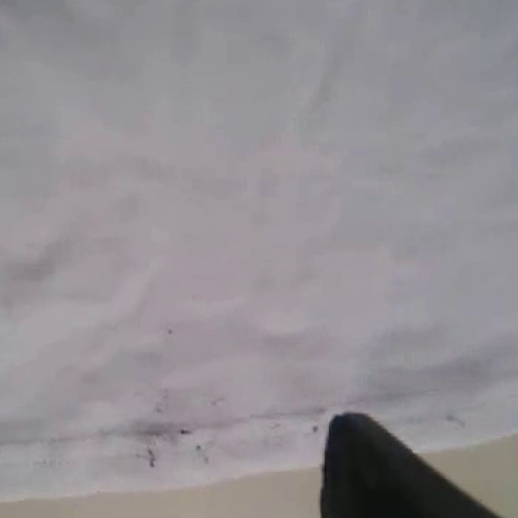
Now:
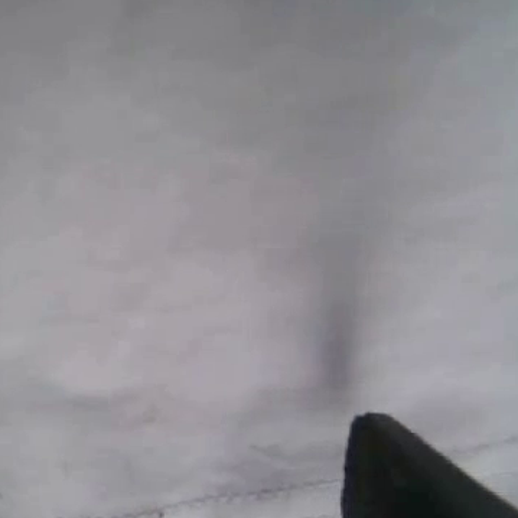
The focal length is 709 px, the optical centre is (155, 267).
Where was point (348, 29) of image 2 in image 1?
[452, 105]
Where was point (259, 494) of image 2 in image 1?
[384, 398]
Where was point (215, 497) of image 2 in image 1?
[356, 400]
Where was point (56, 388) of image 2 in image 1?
[258, 332]
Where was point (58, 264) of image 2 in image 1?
[263, 254]
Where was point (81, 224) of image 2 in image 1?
[279, 229]
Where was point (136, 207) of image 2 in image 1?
[314, 217]
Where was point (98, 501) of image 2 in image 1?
[281, 403]
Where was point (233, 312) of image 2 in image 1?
[371, 282]
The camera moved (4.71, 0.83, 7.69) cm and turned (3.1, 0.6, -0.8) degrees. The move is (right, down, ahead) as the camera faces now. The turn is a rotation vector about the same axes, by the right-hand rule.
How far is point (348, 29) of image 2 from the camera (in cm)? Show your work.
In image 1: (452, 105)
Lens distortion: small
With the camera's turn undone = (452, 105) rotated by (-3.1, -0.6, 0.8) degrees = (442, 150)
Parallax in y = 150 - 29 = 121 px
Pixels from centre = 150 - 267 = -117 px
Depth = (focal length · move down - pixels from centre · move ahead) / parallax = (709 · 0.83 - (-117) · 7.69) / 121 = (588.47 - (-899.73)) / 121 = 1488.2 / 121 = 12.3 cm
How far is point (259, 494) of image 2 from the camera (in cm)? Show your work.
In image 1: (384, 398)
Lens distortion: small
With the camera's turn undone = (384, 398) rotated by (-3.1, -0.6, 0.8) degrees = (376, 441)
Parallax in x = 376 - 259 = 117 px
Pixels from centre = 376 - 155 = 221 px
Depth = (focal length · move right - pixels from centre · move ahead) / parallax = (709 · 4.71 - 221 · 7.69) / 117 = (3339.39 - 1699.49) / 117 = 1639.9 / 117 = 14.0 cm
